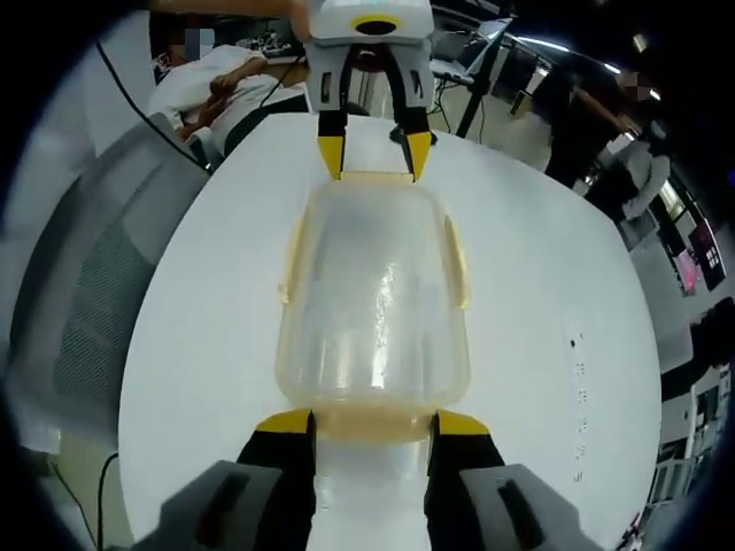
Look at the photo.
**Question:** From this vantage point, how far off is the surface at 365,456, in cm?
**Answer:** Approximately 17.9cm.

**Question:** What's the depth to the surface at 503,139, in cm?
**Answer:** Approximately 222.6cm.

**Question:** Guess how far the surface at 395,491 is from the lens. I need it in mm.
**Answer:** Approximately 165mm.

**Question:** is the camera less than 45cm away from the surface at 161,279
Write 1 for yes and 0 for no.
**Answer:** 1

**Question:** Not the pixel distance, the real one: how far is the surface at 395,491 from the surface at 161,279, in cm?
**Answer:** Approximately 35.2cm.

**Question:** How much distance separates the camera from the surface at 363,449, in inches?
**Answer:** Approximately 7.2in.

